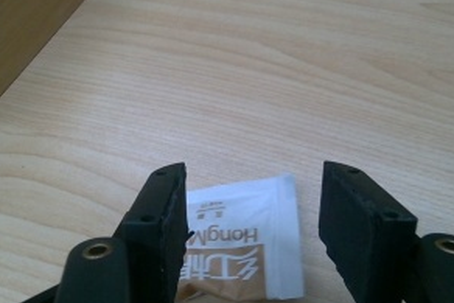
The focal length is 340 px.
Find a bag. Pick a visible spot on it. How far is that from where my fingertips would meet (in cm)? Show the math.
Where the fingertips would meet: at (253, 184), depth ~ 11.2 cm
Bag: at (241, 260), depth ~ 13.9 cm
Forward = object depth - fingertip depth = 13.9 - 11.2 = 2.7 cm
Right of the fingertips ~ -0.3 cm
Down from the fingertips ~ 3.3 cm
Straight-line distance = sqrt(forward**2 + right**2 + down**2) = sqrt(2.7**2 + (-0.3)**2 + 3.3**2) = 4.3 cm
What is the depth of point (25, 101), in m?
0.20
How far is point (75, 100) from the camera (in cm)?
19.4
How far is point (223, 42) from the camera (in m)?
0.20
